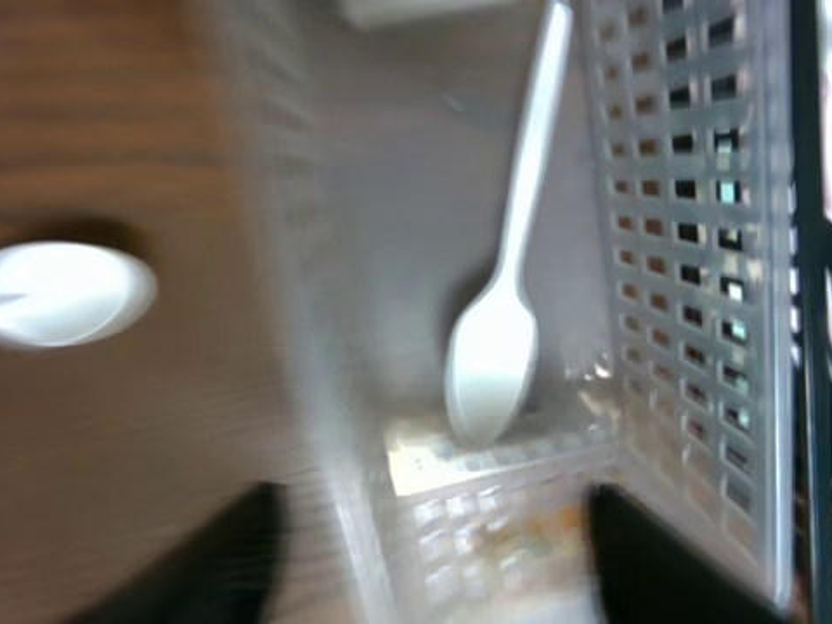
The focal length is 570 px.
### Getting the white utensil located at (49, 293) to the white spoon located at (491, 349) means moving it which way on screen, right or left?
Right

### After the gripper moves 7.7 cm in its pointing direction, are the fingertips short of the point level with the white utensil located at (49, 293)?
Yes

